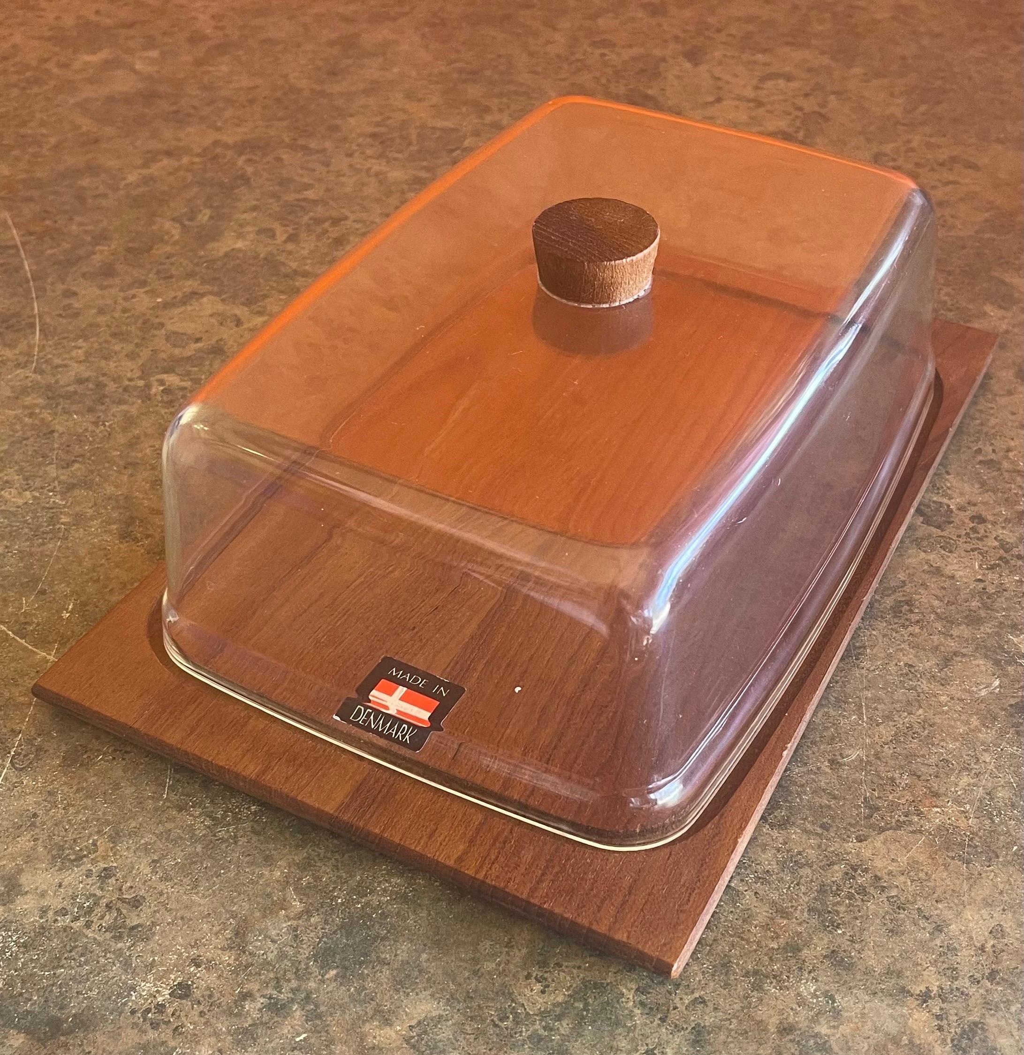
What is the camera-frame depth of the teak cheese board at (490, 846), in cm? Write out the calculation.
Edges: (954, 320), (633, 963)
Physical size parallel to the image plane ≈ 17.0 cm
Apparent size = √((954 − 633)² + (963 − 320)²) = 719 px
Focal length ≈ 1340 px
Distance from the camera = focal length × physical size ÷ apparent size = 1340 × 17.0 ÷ 719 = 31.7 cm
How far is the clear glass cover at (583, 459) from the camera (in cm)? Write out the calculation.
Edges: (695, 121), (394, 769)
Physical size parallel to the image plane ≈ 17.6 cm
Apparent size = √((695 − 394)² + (769 − 121)²) = 714 px
Distance from the camera = focal length × physical size ÷ apparent size = 1340 × 17.6 ÷ 714 = 33.0 cm
